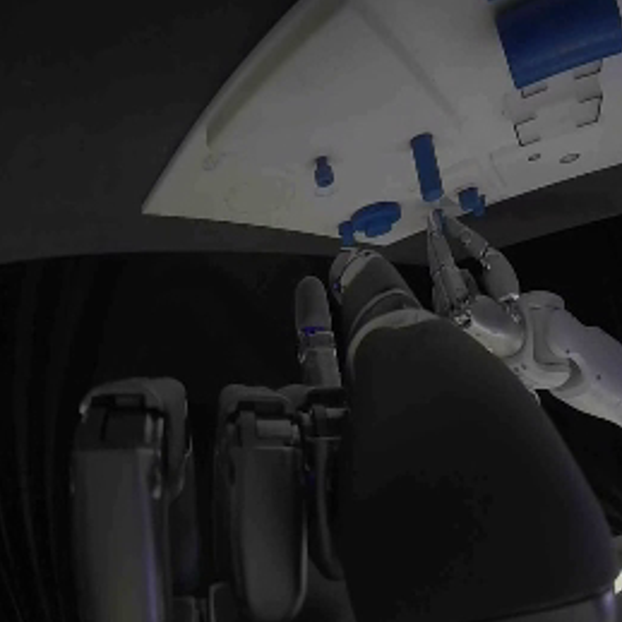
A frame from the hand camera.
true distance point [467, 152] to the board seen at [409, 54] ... 0.15m
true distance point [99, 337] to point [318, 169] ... 0.74m
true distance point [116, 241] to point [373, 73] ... 0.29m
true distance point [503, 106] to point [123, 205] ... 0.33m
